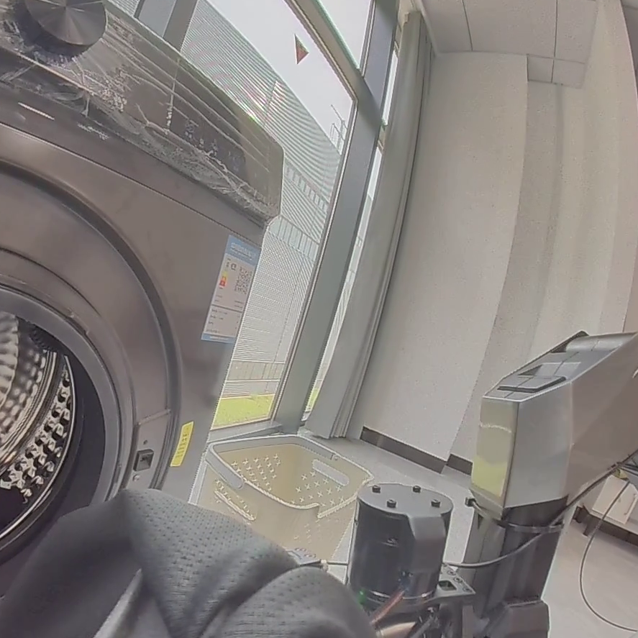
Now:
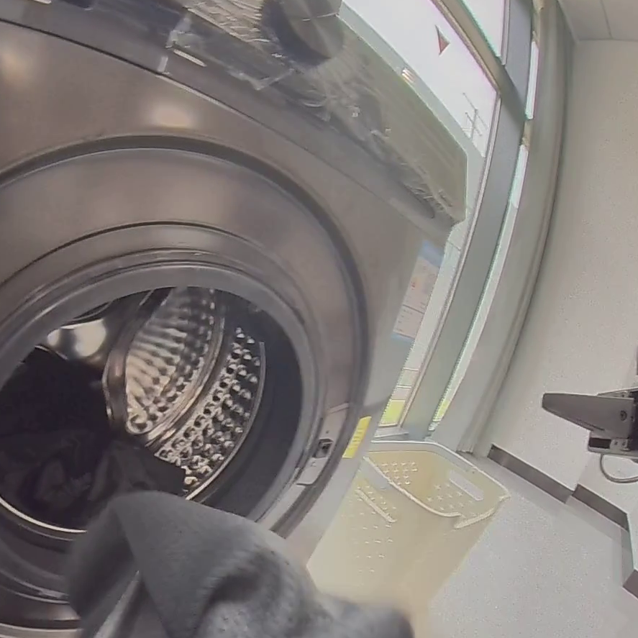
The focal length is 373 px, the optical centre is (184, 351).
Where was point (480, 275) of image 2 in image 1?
[338, 272]
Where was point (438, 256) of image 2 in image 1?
[251, 252]
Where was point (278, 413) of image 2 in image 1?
[90, 428]
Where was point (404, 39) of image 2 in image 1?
[261, 48]
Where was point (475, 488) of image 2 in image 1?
[340, 474]
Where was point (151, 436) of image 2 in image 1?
out of view
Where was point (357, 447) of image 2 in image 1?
[184, 454]
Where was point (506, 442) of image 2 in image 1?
[377, 424]
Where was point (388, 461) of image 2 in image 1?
[249, 458]
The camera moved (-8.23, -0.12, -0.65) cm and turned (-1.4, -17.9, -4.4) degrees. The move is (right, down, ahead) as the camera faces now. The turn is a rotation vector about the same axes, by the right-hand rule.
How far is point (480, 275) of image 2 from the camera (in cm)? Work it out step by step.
Same point in image 1: (338, 272)
Lens distortion: too large to triangulate
Estimated depth ≈ 159.5 cm
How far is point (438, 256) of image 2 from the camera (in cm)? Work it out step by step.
Same point in image 1: (251, 252)
Lens distortion: too large to triangulate
Estimated depth ≈ 36.3 cm
